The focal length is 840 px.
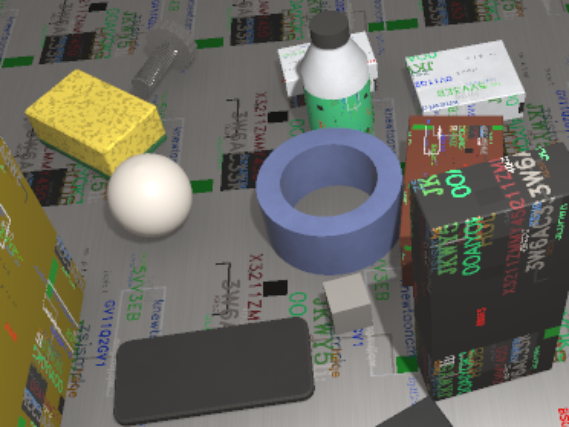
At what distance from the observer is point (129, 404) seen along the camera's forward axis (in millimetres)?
595

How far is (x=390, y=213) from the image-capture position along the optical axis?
63.4cm

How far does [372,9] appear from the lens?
0.86 meters

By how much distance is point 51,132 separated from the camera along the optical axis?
0.77m

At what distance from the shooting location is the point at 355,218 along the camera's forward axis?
626 mm

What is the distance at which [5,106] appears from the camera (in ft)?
2.77

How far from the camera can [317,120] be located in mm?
699
